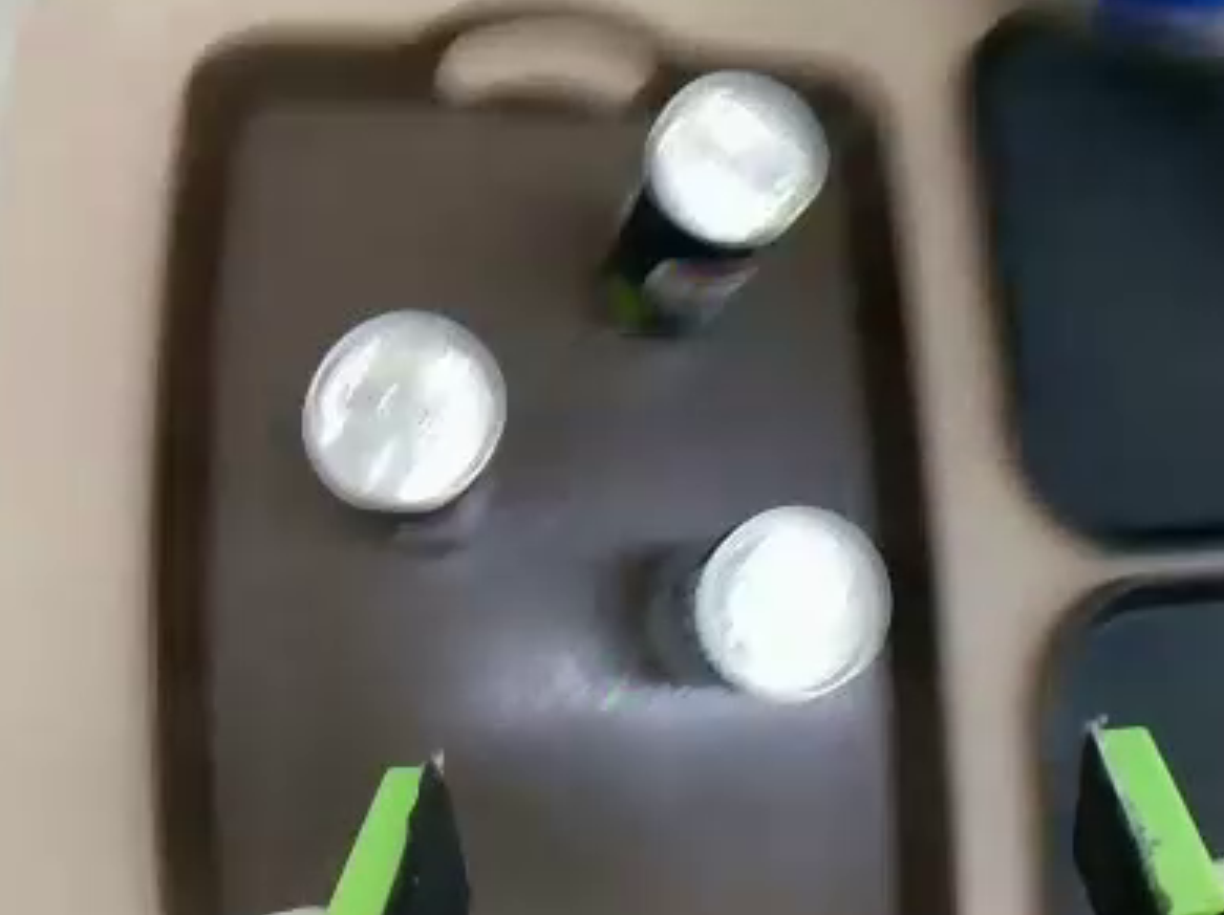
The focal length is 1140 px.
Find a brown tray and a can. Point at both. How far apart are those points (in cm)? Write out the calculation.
Brown tray: pixel (709, 850), depth ≈ 40.2 cm
Can: pixel (737, 158), depth ≈ 33.3 cm
Offset across the image ≈ 23.7 cm
Depth offset = 40.2 - 33.3 = 6.9 cm
Total distance = sqrt(offset across the image^2 + depth offset^2) = sqrt(23.7^2 + 6.9^2) = 24.7 cm
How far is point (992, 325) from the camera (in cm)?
47.9
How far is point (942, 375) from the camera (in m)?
0.467
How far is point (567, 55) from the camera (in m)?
0.453
